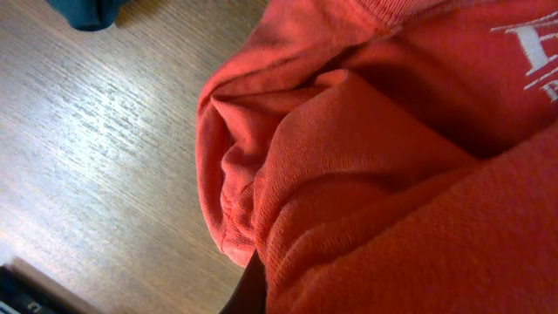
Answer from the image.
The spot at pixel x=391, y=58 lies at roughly 11.9 cm from the camera.
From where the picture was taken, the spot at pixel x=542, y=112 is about 11.5 cm away.
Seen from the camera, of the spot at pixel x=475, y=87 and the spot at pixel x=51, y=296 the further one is the spot at pixel x=51, y=296.
